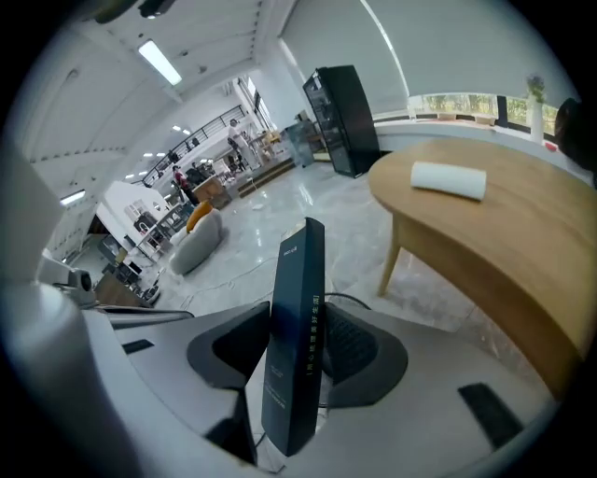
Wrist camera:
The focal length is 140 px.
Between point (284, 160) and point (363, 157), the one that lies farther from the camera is point (284, 160).
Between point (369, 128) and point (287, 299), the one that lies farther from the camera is point (369, 128).
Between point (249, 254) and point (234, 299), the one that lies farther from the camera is point (249, 254).
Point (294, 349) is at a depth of 7.3 cm.
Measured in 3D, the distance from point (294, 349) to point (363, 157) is 150.4 cm.
